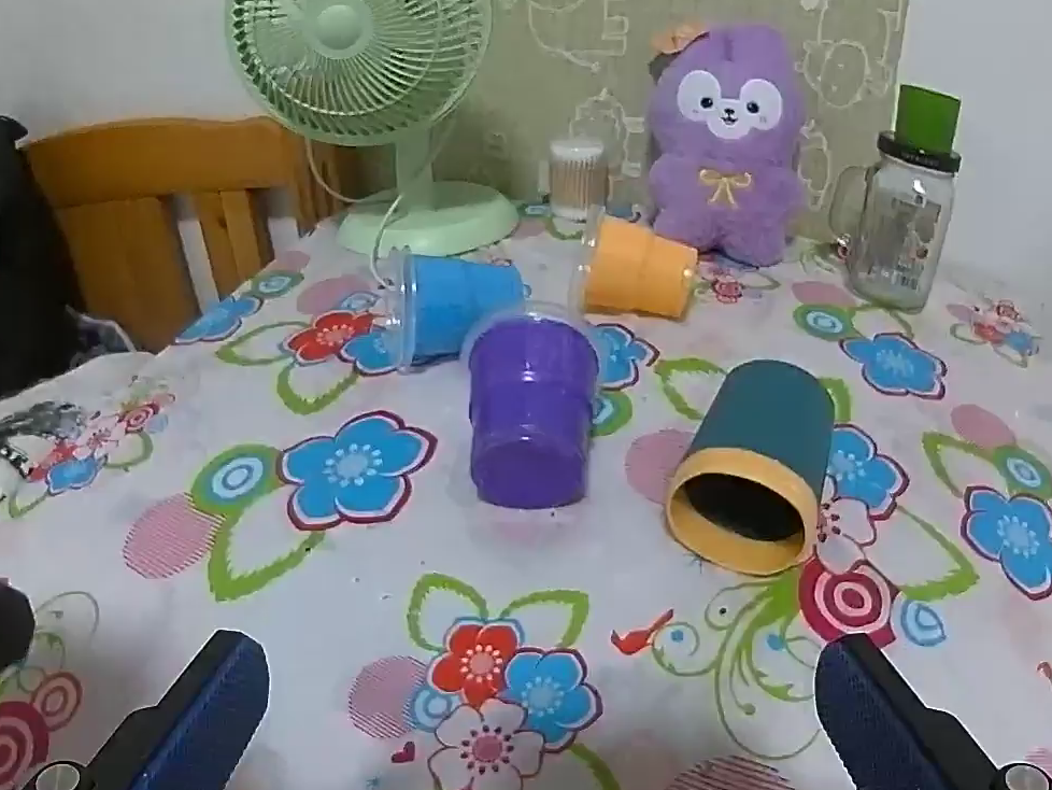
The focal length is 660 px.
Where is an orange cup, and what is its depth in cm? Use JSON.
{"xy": [631, 268], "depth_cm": 43.9}
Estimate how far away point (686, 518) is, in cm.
30.0
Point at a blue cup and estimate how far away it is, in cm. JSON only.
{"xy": [440, 297], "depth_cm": 38.9}
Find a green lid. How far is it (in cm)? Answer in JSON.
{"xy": [924, 113], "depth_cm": 40.1}
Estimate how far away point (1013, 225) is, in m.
0.54
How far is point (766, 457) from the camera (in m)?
0.27
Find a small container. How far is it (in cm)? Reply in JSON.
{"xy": [530, 356], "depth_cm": 31.3}
